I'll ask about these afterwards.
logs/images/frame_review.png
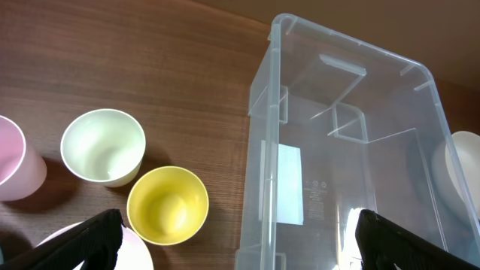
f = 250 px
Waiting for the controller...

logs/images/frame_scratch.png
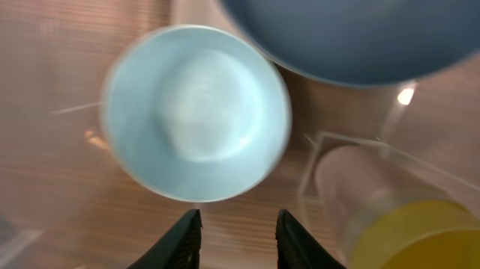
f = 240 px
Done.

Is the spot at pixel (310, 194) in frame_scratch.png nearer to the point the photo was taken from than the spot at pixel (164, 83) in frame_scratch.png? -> no
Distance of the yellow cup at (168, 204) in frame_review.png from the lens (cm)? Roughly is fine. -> 31
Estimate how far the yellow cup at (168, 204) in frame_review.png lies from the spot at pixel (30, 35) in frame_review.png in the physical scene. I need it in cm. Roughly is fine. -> 31
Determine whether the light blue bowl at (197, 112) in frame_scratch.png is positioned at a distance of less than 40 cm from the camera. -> yes
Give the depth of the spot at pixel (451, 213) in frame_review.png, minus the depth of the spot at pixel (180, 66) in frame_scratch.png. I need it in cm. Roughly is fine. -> 10
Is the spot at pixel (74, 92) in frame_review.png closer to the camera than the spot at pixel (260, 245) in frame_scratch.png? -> no
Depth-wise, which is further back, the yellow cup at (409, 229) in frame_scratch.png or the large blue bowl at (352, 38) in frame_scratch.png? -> large blue bowl
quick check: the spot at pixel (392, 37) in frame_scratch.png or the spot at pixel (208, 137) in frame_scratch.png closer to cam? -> spot at pixel (392, 37) in frame_scratch.png
